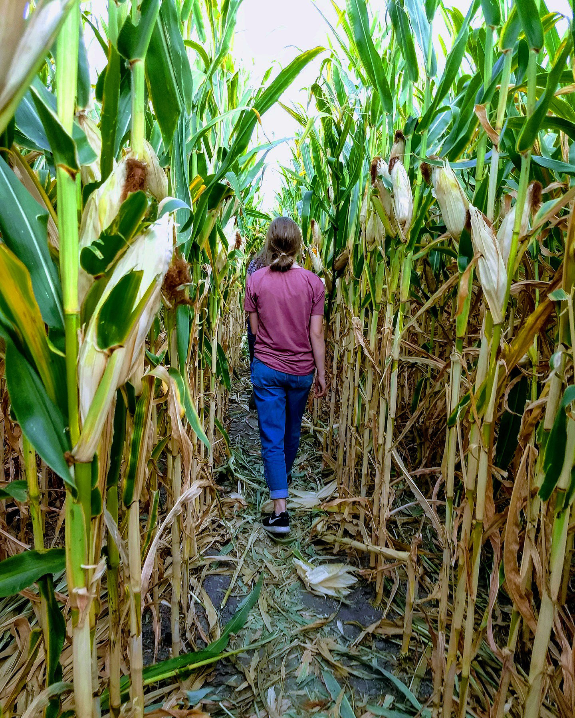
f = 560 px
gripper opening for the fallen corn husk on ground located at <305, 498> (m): 0.11
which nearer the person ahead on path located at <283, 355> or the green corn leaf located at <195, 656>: green corn leaf
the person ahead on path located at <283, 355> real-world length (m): 1.49
